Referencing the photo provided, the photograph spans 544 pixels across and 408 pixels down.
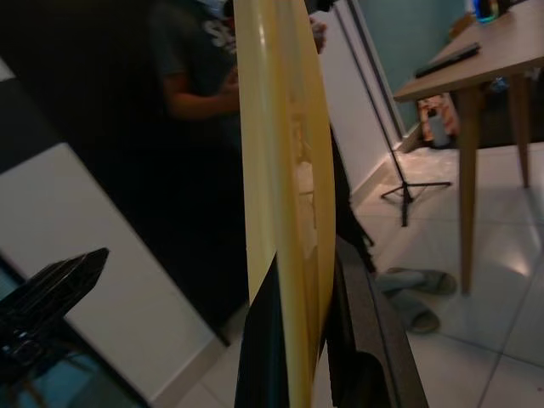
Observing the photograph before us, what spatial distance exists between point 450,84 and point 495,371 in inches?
27.50

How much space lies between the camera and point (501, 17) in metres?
0.936

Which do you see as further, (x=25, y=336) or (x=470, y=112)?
(x=470, y=112)

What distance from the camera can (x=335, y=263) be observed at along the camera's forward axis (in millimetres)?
84

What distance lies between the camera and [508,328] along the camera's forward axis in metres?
0.904

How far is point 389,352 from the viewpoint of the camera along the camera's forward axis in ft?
0.220

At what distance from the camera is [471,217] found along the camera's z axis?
93.5cm

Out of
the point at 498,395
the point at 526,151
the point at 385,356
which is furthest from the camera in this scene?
the point at 526,151

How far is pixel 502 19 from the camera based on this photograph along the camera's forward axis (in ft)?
2.985

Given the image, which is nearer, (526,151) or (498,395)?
(498,395)

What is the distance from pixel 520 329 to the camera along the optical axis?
890 millimetres

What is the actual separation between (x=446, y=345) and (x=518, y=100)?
0.819m

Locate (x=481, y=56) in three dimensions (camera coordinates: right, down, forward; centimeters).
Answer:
(48.9, -32.5, 79.3)

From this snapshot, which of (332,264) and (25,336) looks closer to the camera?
(332,264)

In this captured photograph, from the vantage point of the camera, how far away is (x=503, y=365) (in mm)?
848

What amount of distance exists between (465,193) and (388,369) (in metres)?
0.979

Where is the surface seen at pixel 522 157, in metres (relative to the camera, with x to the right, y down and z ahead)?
(0.912, -0.146, 1.240)

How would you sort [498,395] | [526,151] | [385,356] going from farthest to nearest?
1. [526,151]
2. [498,395]
3. [385,356]

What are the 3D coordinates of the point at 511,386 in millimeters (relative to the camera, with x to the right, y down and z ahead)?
(569, 441, 810)

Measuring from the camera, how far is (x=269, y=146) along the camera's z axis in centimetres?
6.8

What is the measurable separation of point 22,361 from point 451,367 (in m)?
0.976

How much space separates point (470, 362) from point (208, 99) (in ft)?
3.214

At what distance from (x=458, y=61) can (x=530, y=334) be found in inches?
27.83
